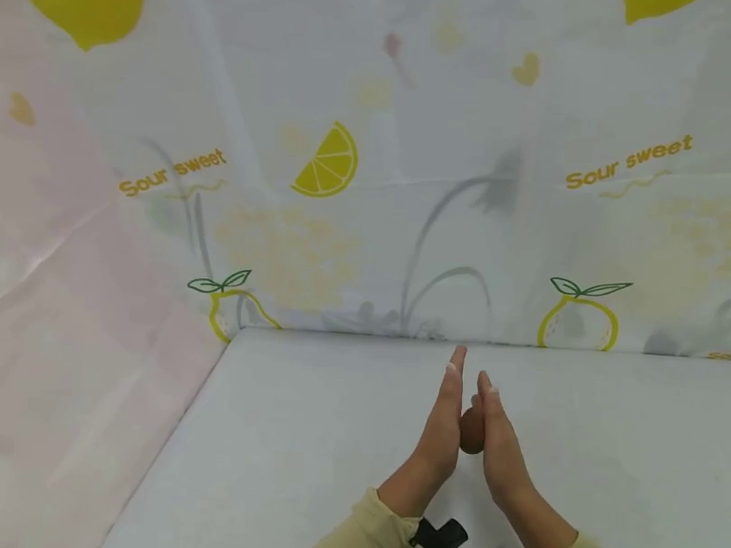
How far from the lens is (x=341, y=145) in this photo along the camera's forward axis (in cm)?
54.8

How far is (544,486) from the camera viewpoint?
1.764ft

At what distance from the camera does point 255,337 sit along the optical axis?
2.756 feet

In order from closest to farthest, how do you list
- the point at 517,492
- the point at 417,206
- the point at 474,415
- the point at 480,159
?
the point at 517,492, the point at 474,415, the point at 480,159, the point at 417,206

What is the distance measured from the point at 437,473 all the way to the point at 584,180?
1.364 ft

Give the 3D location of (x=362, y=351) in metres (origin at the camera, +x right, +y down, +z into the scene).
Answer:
(-0.004, 0.161, 0.800)

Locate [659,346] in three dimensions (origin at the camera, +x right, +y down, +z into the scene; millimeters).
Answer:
(502, 137, 684)

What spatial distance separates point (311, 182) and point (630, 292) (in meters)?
0.52

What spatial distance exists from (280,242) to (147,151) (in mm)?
216

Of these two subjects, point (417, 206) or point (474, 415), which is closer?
point (474, 415)

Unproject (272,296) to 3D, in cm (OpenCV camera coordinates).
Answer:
(-16.2, 4.4, 76.5)

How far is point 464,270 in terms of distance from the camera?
65.7 centimetres

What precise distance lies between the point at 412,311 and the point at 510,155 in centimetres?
31.8

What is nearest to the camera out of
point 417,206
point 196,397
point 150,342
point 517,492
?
point 517,492

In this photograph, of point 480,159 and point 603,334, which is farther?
point 603,334

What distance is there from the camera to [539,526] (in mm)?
379

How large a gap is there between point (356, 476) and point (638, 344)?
1.722 feet

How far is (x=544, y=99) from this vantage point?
48.4 cm

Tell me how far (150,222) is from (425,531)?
577mm

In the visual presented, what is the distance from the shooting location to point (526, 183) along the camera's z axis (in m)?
0.55

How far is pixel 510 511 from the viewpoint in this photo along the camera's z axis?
400 mm

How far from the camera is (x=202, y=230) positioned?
2.305 ft

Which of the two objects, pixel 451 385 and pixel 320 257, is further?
pixel 320 257
